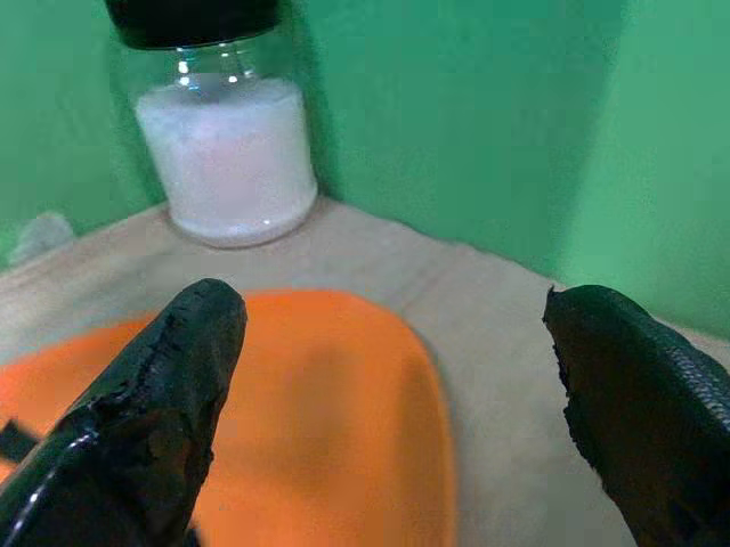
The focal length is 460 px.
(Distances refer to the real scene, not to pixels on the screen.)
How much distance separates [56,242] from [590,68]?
13.80 inches

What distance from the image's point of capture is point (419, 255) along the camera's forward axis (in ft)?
0.984

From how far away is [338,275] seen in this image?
29.4 cm

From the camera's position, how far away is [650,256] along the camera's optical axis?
22.4 centimetres

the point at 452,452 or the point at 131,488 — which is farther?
the point at 452,452

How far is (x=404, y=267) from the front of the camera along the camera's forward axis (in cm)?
29.3

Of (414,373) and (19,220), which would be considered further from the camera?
(19,220)

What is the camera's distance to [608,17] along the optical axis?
7.40 inches

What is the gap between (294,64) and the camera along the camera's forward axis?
0.966ft

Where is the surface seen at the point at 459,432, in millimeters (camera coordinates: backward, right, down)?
(-197, 40, 70)

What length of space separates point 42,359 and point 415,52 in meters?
0.253

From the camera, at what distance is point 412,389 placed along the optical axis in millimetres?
203

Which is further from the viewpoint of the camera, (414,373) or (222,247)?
(222,247)

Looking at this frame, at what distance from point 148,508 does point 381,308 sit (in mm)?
182

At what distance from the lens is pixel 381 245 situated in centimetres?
31.4

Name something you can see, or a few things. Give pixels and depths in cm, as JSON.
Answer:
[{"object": "plate", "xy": [330, 423], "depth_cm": 20.2}]

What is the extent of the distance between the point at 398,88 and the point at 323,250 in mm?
114

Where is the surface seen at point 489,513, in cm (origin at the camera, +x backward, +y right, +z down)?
(-17.0, 4.6, 9.0)
